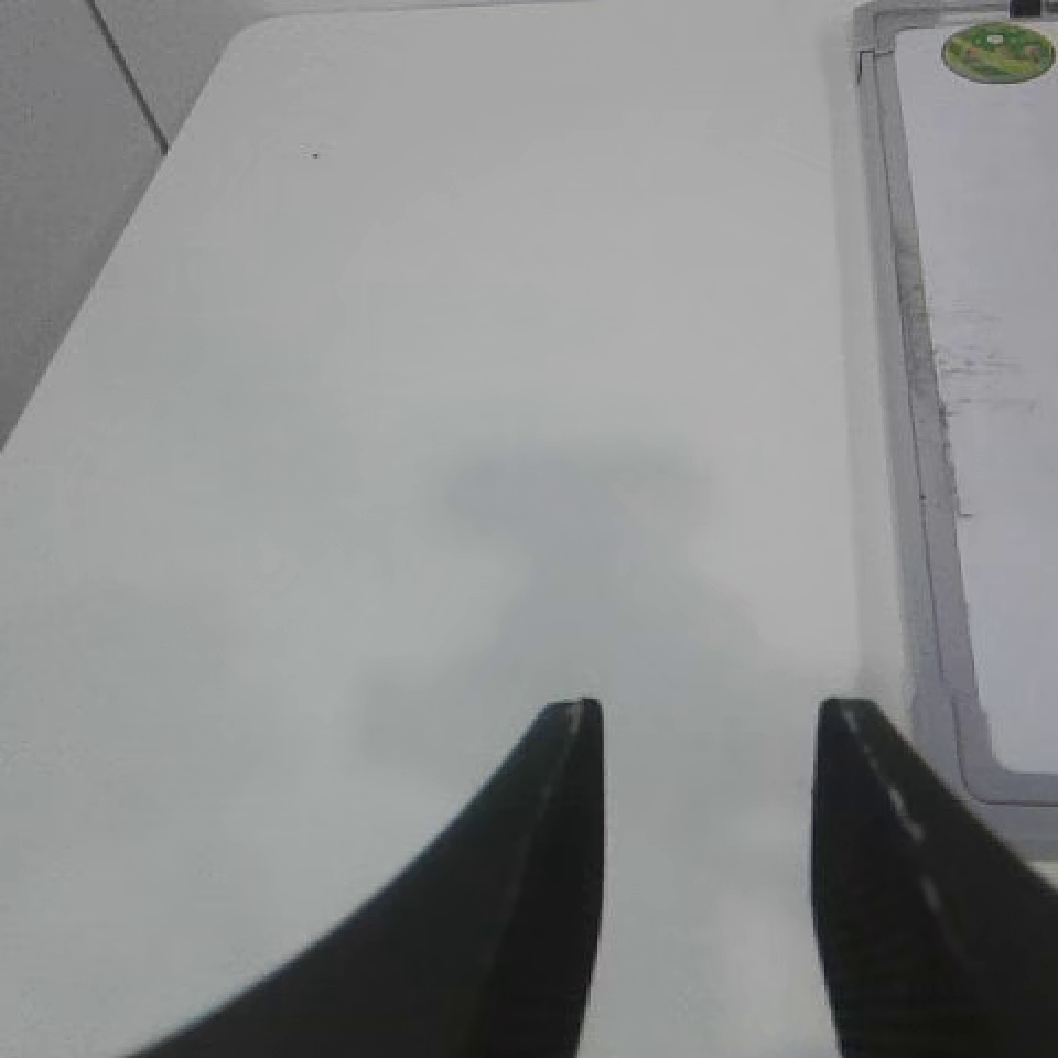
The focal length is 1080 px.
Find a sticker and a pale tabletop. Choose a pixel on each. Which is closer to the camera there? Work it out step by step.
Sticker: pixel (997, 49), depth ~ 55.3 cm
Pale tabletop: pixel (426, 331), depth ~ 47.0 cm
Depths: 47.0 < 55.3
Closer to the camera: pale tabletop
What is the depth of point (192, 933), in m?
0.31
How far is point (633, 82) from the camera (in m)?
0.58
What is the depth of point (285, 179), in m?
0.55
